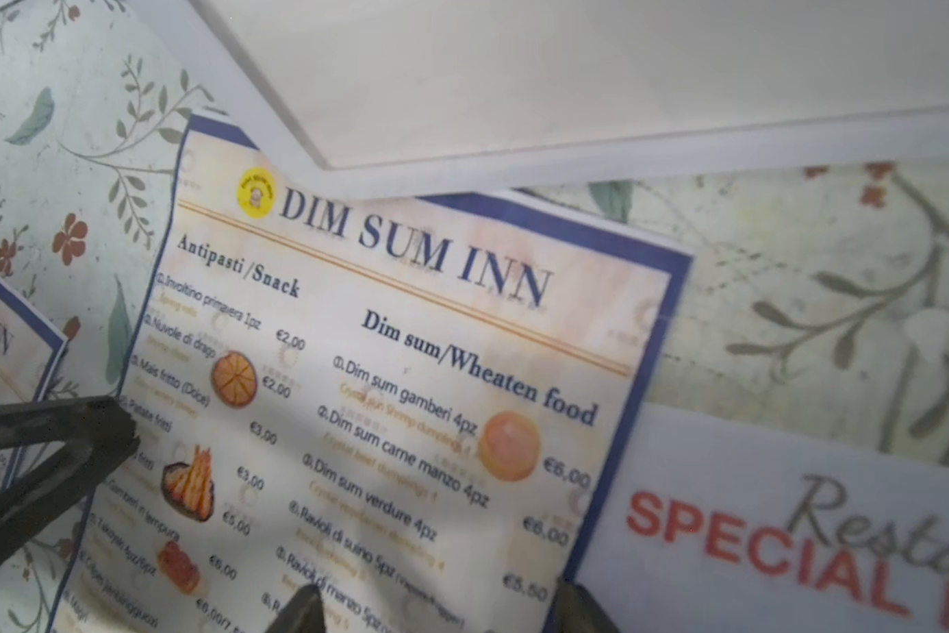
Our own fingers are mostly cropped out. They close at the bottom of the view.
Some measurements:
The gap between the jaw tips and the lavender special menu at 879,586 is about 3.0in.
